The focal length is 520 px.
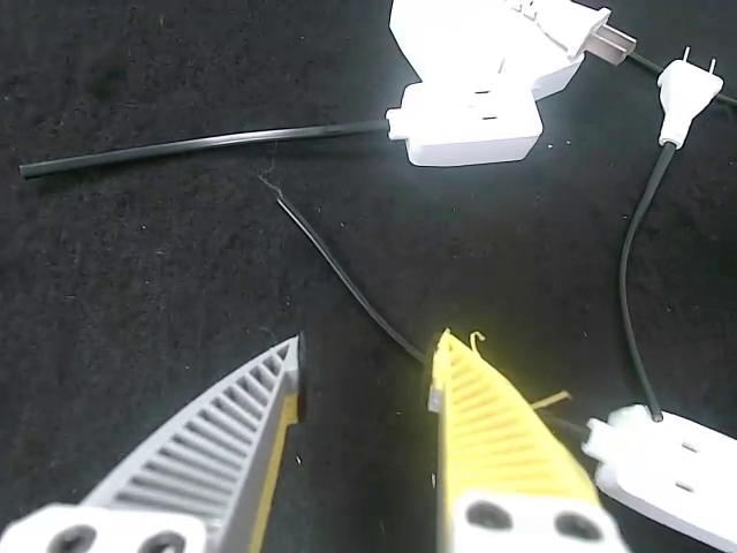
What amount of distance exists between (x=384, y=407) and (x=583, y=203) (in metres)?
0.115

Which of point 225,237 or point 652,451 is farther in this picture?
point 225,237

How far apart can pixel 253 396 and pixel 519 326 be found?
0.112m

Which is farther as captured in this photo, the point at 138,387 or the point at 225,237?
the point at 225,237

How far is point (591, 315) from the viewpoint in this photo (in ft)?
0.626

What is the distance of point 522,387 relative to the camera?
17.8cm

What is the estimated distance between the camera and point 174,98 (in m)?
0.205

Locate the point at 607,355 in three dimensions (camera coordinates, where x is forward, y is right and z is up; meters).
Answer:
(0.185, 0.089, -0.030)

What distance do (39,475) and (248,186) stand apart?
0.112 meters

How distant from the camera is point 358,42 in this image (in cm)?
22.7

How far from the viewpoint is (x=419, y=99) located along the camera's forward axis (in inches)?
7.85

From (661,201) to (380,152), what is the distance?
4.56 inches

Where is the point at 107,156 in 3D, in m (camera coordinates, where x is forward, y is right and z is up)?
(0.191, -0.090, 0.041)

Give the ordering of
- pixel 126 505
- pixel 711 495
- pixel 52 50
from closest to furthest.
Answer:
pixel 126 505, pixel 711 495, pixel 52 50

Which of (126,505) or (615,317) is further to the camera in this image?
(615,317)

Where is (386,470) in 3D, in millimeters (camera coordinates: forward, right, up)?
(163, 10, -62)

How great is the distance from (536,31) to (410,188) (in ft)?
0.266

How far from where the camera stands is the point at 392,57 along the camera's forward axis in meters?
0.226

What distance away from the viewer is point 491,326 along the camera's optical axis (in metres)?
0.185

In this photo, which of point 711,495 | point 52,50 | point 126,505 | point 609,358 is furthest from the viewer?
point 52,50

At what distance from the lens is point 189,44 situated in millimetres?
216

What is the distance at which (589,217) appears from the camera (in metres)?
0.206

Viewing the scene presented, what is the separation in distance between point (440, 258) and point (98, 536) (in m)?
0.146
